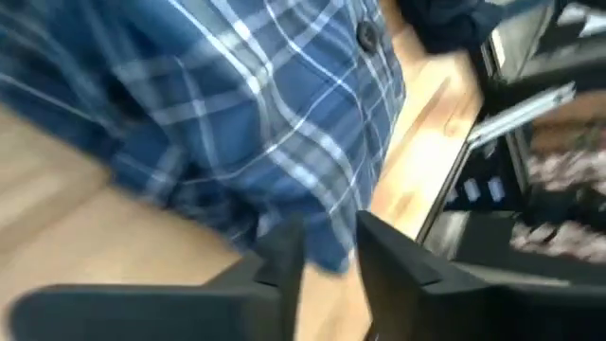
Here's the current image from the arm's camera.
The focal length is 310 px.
Prompt: Report the point-to-point distance between the spot at pixel (468,75) and the spot at pixel (216,66). In cm, please.
Response: Just about 44.2 cm.

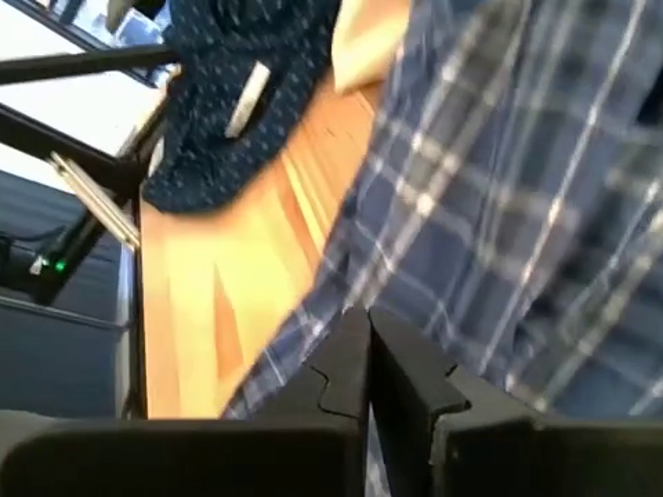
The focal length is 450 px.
Prompt: Report the point-to-point distance between the spot at pixel (380,71) and the spot at pixel (167,134). In cm, please.
Response: Just about 32.2 cm.

